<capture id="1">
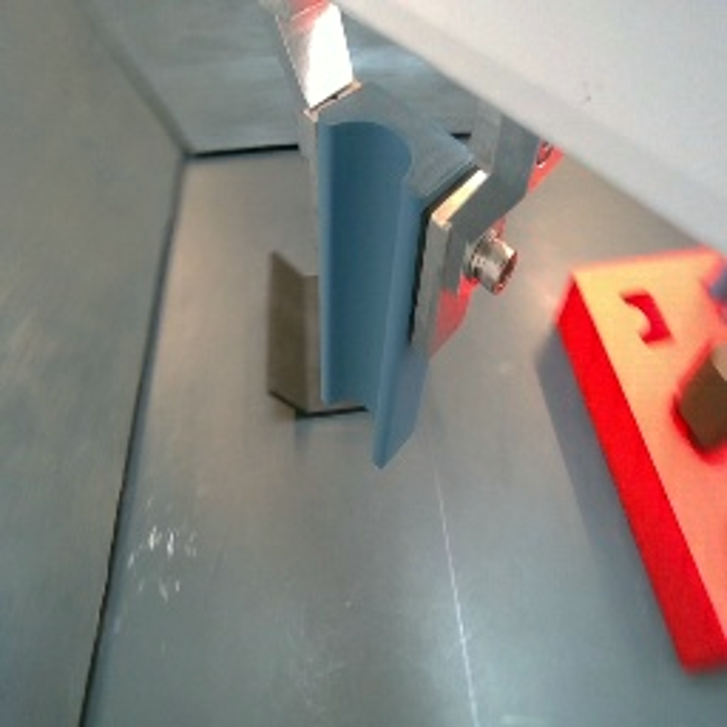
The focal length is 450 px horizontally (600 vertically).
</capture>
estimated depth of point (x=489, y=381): 39 centimetres.
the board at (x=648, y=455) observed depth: 31 centimetres.
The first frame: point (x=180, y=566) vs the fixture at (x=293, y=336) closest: Point (x=180, y=566).
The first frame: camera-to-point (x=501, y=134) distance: 10 centimetres.
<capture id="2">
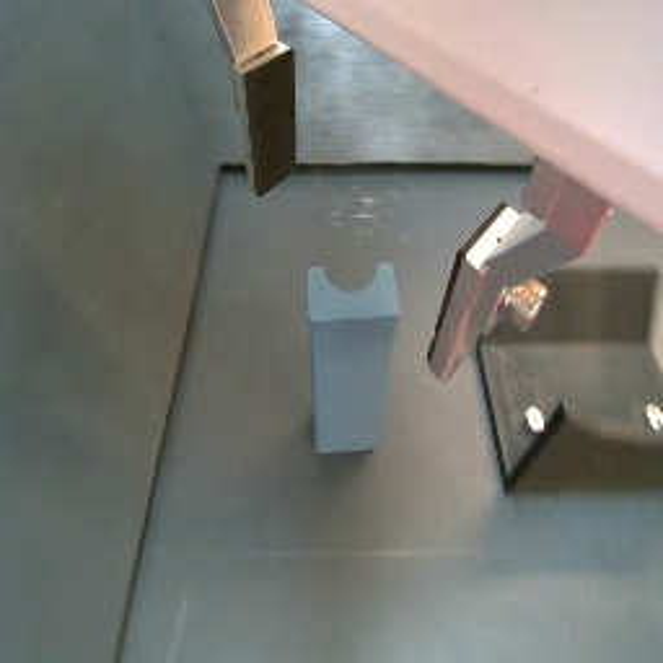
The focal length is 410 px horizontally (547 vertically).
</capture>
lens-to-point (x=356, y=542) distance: 23 centimetres.
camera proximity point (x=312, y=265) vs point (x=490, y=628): Point (x=490, y=628).
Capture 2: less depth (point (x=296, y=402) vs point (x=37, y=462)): Point (x=37, y=462).
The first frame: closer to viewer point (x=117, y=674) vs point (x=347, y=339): Point (x=347, y=339).
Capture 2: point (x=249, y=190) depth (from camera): 36 centimetres.
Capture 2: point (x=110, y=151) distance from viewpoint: 28 centimetres.
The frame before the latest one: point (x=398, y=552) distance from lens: 33 centimetres.
